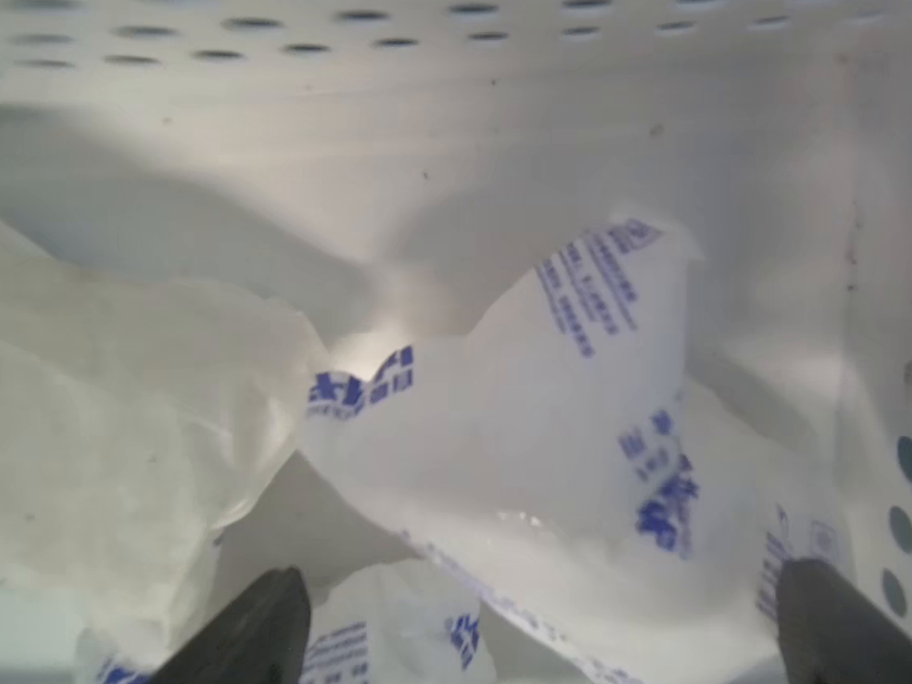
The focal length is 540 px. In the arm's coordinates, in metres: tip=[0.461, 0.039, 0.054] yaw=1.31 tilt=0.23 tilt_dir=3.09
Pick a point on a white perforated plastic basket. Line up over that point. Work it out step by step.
White perforated plastic basket: at (321, 79)
Spot straight below the gripper: (552, 616)
Gap right in the picture ≈ -0.045 m
Gap up in the picture ≈ 0.086 m
Picture right, in the arm's axes = (cos(yaw), sin(yaw)) = (cos(1.31), sin(1.31)) = (0.258, 0.966)
Picture up, in the arm's axes = (-sin(yaw), cos(yaw)) = (-0.966, 0.258)
Move = gap right × picture right + gap up × picture up = -0.045 × (0.258, 0.966) + 0.086 × (-0.966, 0.258) = (-0.095, -0.021) m
New position = tip + move = (0.461, 0.039) + (-0.095, -0.021) = (0.366, 0.018) m
Length of the move = √((-0.095)² + (-0.021)²) = 0.097 m
Lined up to begin with (within 0.02 m)? 0.097 ≥ 0.02, so no
